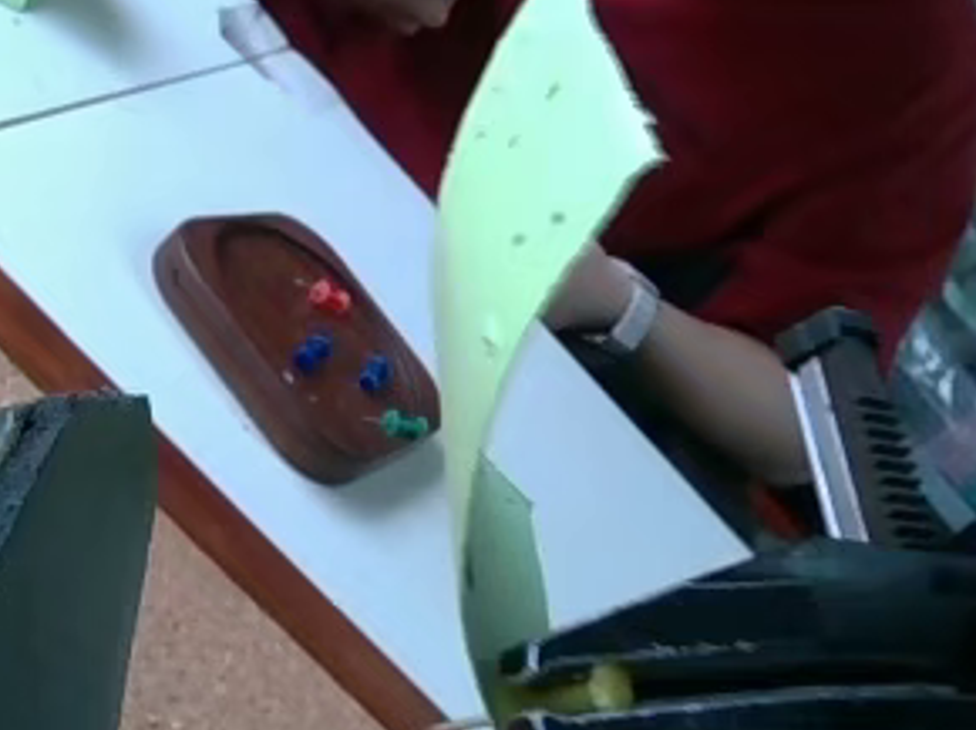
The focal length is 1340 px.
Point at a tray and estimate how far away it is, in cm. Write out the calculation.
Position in the image: (244, 274)
Opposite edges: (209, 220), (389, 460)
Size in pixels = √((389 - 209)² + (460 - 220)²) = 300 px
True size ≈ 9.2 cm
Depth = focal length · true size / size in pixels = 1340 · 9.2 / 300 = 41.1 cm
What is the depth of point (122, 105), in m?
0.445
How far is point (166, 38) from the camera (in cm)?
51.5
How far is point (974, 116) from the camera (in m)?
0.843
